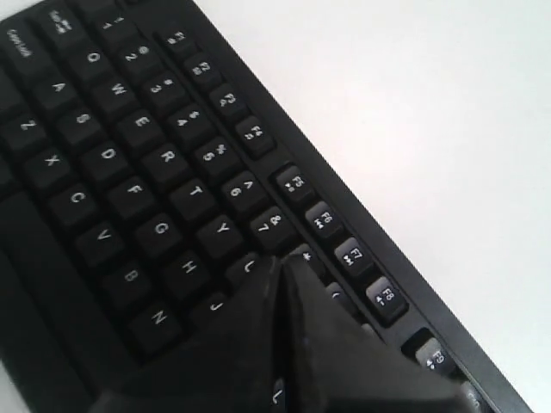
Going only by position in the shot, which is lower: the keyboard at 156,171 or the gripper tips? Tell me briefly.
The gripper tips are lower in the shot.
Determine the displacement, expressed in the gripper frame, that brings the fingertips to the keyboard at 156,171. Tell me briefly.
Move the gripper 4.9 cm left, 2.0 cm up and 6.4 cm forward.
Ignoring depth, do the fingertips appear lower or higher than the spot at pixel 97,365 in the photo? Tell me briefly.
The fingertips are higher in the photo.
